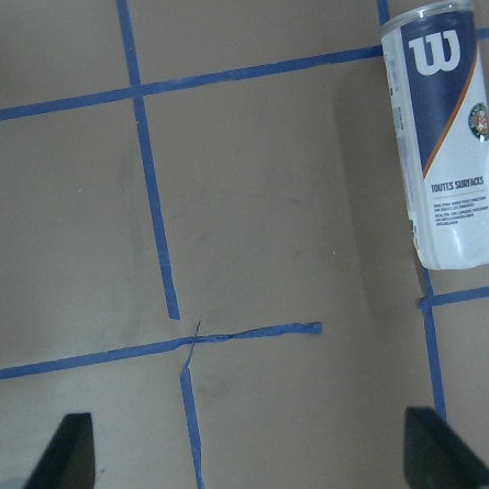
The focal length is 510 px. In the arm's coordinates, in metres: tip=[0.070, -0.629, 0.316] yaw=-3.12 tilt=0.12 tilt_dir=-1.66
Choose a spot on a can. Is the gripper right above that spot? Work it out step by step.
Can: pixel (442, 137)
Where the gripper would land: (217, 299)
Gap right in the picture ≈ 0.183 m
Gap up in the picture ≈ 0.135 m
Picture right, in the arm's axes = (cos(yaw), sin(yaw)) = (cos(-3.12), sin(-3.12)) = (-1.000, -0.022)
Picture up, in the arm's axes = (-sin(yaw), cos(yaw)) = (0.022, -1.000)
Move = gap right × picture right + gap up × picture up = 0.183 × (-1.000, -0.022) + 0.135 × (0.022, -1.000) = (-0.180, -0.139) m
New position = tip + move = (0.070, -0.629) + (-0.180, -0.139) = (-0.110, -0.768) m
Length of the move = √((-0.180)² + (-0.139)²) = 0.227 m
Lined up (within 0.02 m)? 0.227 ≥ 0.02, so no
